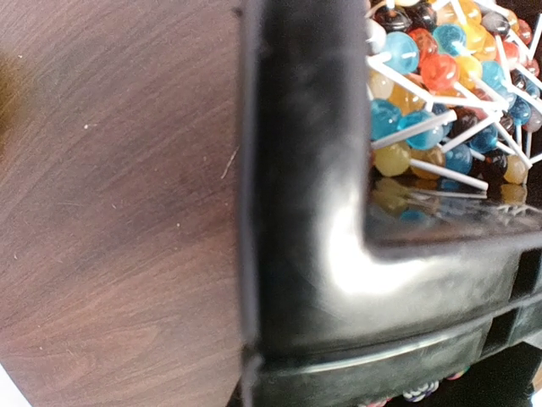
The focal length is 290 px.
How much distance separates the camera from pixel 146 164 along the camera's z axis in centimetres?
15.2

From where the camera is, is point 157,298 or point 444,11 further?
point 157,298

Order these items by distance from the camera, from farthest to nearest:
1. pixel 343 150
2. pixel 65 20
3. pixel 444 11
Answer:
pixel 65 20 > pixel 444 11 > pixel 343 150

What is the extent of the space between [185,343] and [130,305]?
44 millimetres

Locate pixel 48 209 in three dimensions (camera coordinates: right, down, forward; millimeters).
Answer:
(-162, -2, 157)

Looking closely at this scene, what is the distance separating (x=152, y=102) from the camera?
0.15 metres

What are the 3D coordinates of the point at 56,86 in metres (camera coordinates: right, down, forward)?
(-0.156, -0.088, 0.145)

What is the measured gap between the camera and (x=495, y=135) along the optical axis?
0.339 feet

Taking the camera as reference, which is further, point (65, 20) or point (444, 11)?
point (65, 20)

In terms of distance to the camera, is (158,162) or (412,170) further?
(158,162)

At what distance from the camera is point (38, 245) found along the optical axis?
0.16 meters

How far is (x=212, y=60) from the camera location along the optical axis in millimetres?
143

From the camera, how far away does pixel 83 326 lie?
0.556ft

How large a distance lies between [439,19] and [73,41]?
22.3 cm

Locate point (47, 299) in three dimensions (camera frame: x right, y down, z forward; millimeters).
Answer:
(-183, 69, 168)

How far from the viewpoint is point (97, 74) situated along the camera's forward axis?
14.4 centimetres

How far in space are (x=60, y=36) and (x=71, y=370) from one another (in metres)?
0.27

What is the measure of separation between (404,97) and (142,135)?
5.45 inches

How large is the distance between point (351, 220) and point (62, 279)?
8.54 inches

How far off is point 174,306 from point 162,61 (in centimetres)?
15.0

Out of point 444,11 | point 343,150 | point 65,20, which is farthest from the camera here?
point 65,20

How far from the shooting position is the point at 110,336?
0.556ft

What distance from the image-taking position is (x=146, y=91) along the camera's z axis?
0.480 feet
